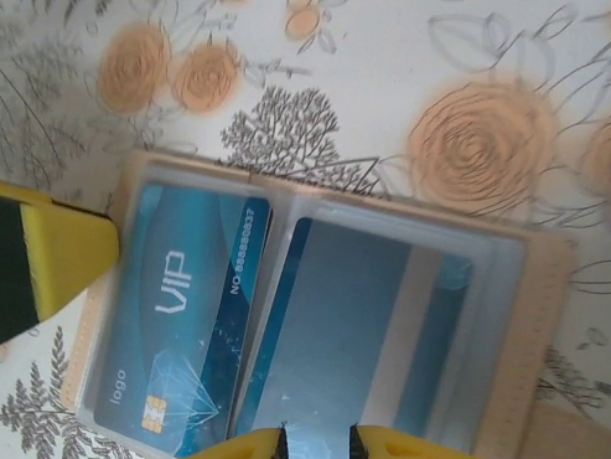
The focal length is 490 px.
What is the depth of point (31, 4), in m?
0.239
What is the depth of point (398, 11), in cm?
15.3
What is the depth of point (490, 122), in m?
0.137
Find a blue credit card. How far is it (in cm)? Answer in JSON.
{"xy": [192, 252], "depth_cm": 16.1}
